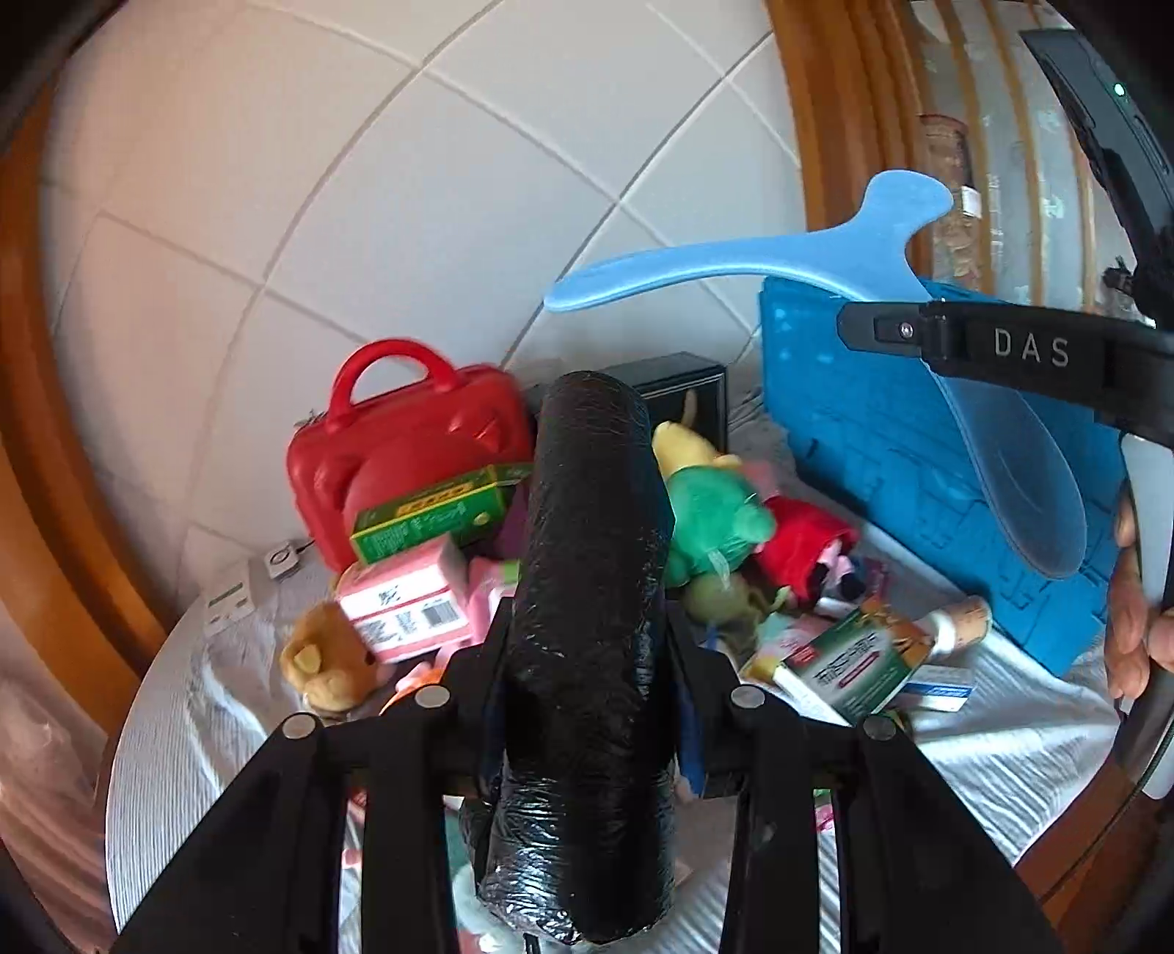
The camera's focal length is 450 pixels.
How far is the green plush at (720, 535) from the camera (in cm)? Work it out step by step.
True size: about 10.6 cm
Endpoints: (720, 575), (721, 468)
Size in the image = sqrt((721 - 720)^2 + (575 - 468)^2) = 107 px
Depth = focal length * true size / size in the image = 450 * 10.6 / 107 = 44.6 cm
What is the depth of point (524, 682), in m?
0.082
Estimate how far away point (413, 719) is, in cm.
6.8
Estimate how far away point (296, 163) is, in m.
0.422
